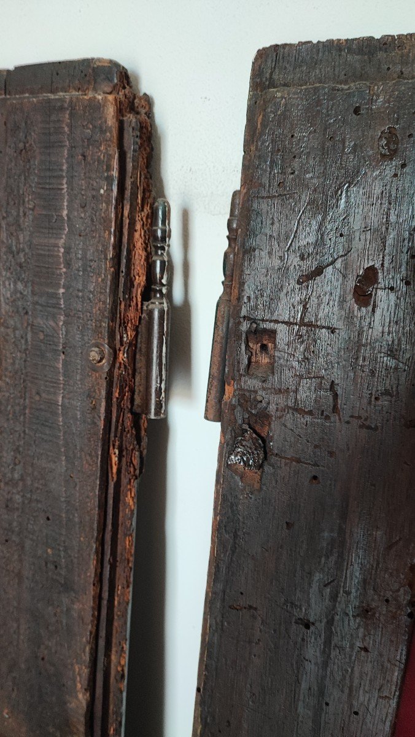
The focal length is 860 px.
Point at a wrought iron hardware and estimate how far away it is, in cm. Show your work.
Pixel: (223, 322)
Endpoints: (212, 419), (238, 189)
Size in the image = sqrt((238 - 212)^2 + (419 - 189)^2) = 231 px
True size ≈ 13.5 cm
Depth = focal length * true size / size in the image = 860 * 13.5 / 231 = 50.3 cm
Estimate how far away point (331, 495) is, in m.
0.482
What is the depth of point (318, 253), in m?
0.470
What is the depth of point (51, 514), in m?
0.561
